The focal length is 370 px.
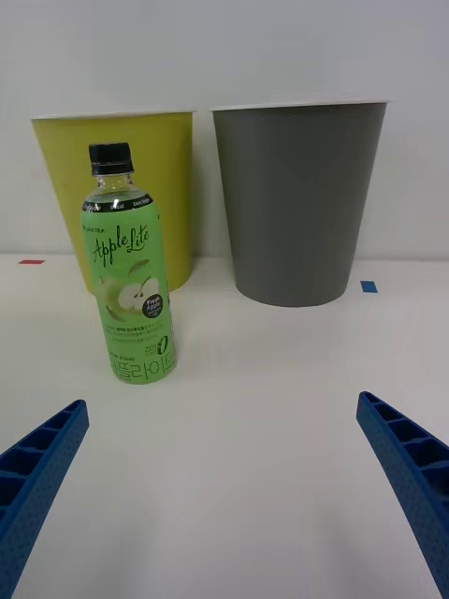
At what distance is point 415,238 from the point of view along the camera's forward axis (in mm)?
571

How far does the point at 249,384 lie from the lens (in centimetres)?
33.7

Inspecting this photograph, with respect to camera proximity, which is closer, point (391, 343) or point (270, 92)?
point (391, 343)

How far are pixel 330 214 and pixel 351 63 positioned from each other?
22.6cm

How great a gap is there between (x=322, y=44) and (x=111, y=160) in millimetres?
366

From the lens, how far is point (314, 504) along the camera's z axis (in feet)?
0.760

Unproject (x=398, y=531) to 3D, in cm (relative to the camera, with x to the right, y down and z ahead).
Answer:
(10.4, 13.6, 21.4)

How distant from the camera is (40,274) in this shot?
0.594 meters

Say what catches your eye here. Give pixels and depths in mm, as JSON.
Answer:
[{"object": "green bottle", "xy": [129, 272], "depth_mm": 287}, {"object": "yellow-green bin", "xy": [168, 169], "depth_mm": 436}, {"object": "gray bin", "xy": [299, 201], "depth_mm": 392}]

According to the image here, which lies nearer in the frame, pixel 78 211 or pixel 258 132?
pixel 258 132

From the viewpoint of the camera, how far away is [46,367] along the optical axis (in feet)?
1.218

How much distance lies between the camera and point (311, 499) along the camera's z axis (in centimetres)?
23.4

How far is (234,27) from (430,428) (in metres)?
0.509

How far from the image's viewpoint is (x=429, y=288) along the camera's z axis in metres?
0.493

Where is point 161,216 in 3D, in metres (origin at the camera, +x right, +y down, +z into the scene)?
(-0.077, -0.104, 0.457)

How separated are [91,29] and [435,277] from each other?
59.0 cm

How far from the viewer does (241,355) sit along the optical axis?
377mm

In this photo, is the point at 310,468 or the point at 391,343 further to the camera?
the point at 391,343
